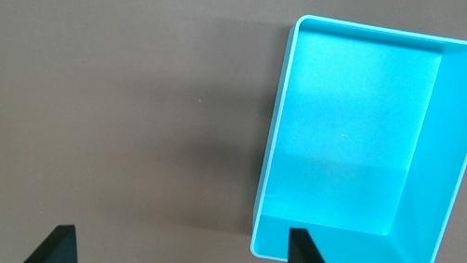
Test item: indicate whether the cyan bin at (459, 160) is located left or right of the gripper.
Right, that's it.
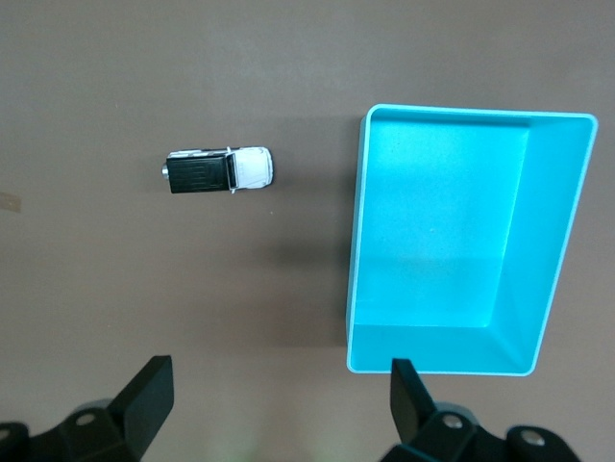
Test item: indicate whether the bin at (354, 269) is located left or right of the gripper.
Right, that's it.
